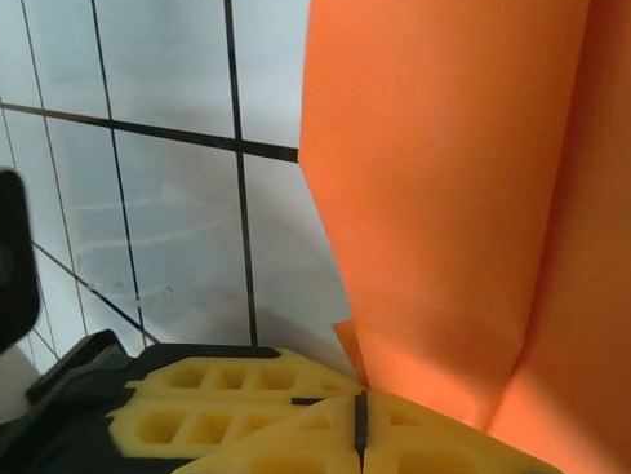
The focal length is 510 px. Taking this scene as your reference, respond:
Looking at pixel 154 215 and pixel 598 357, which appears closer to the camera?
pixel 598 357

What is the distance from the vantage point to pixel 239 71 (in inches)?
5.70

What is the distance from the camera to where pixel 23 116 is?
1.094ft

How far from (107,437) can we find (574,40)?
0.12 meters

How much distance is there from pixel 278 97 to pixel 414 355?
7.5 centimetres

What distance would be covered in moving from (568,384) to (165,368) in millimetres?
100

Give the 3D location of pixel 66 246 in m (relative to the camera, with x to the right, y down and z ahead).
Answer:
(-0.156, 0.006, 0.330)

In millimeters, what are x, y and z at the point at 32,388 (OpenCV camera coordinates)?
(-78, 42, 145)

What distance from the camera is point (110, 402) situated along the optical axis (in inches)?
5.03

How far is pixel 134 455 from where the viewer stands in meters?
0.11

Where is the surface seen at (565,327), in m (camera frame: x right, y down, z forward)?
(0.044, 0.016, 0.087)

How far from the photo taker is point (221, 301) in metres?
0.19

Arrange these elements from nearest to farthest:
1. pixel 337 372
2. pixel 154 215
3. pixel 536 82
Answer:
pixel 536 82
pixel 337 372
pixel 154 215

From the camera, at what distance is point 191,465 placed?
0.07 m

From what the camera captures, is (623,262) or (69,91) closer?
(623,262)

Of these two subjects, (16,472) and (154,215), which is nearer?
(16,472)

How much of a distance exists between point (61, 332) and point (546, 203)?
39.8cm

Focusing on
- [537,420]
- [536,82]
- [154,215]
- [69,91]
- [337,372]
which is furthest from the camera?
[69,91]

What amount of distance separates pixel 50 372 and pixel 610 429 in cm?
14.5

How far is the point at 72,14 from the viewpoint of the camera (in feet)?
0.76

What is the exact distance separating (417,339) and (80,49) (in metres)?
0.21

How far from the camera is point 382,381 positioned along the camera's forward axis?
0.11m

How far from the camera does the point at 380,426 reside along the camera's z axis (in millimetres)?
76
